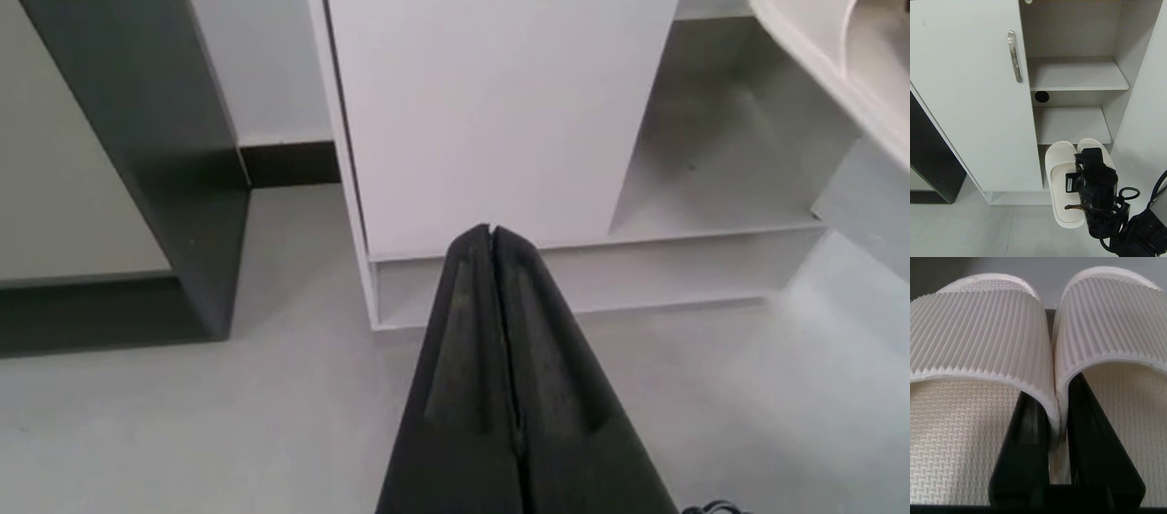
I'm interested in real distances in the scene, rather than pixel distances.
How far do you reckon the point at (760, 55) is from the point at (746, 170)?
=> about 0.158 metres
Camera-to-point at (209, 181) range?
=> about 0.702 metres
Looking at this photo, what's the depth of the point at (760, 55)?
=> about 0.739 metres
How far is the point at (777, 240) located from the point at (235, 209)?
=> about 0.673 metres
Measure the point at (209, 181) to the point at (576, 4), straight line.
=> about 0.468 metres
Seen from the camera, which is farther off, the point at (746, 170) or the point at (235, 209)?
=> the point at (235, 209)
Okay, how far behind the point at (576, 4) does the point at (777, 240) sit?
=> about 0.284 metres
